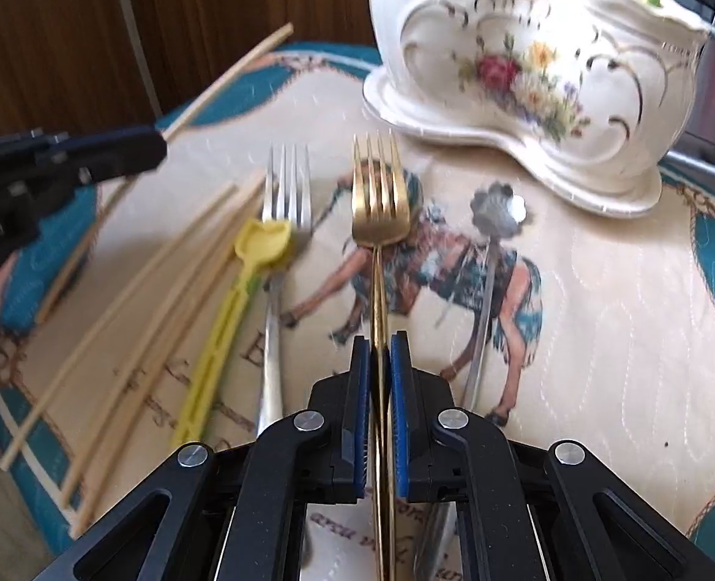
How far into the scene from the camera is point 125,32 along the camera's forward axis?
415 mm

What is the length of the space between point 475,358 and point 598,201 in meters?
0.097

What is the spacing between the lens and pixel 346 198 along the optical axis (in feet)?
0.595

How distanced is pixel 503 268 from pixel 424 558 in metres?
0.120

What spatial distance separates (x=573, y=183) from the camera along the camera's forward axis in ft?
0.505

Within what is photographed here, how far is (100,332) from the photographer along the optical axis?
0.143 meters

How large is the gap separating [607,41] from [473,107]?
80mm

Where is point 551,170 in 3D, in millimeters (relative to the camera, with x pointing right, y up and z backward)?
(94, 57, -158)

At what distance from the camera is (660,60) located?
0.283 ft

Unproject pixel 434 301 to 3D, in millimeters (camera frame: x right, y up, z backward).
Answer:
(31, -5, -148)

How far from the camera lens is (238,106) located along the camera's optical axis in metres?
0.230

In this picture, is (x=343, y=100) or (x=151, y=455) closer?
(x=151, y=455)

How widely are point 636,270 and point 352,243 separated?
142 millimetres

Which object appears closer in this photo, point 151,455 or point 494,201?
point 151,455

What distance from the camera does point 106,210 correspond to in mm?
182

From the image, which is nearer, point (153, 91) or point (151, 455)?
point (151, 455)

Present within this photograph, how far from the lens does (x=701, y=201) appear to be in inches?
6.76

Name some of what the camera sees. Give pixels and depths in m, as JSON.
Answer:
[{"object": "holder", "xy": [504, 34], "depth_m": 0.121}, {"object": "yellow plastic utensil", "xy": [234, 316], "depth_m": 0.141}, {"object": "gold fork", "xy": [379, 206], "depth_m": 0.156}, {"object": "small flower-headed spoon", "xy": [494, 218], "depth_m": 0.170}, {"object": "silver fork", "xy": [283, 212], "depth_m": 0.178}]
